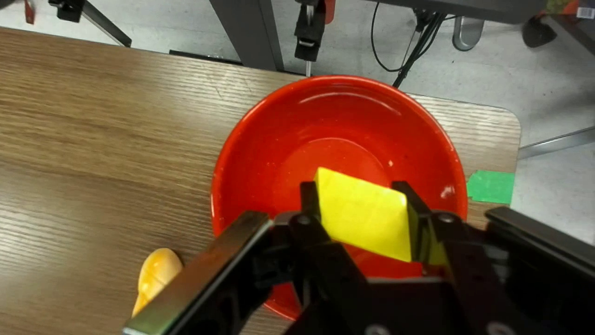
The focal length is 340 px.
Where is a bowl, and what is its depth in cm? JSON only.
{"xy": [337, 122], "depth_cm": 26.5}
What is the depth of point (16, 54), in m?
0.292
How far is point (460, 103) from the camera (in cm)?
27.7
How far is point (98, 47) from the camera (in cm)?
29.1
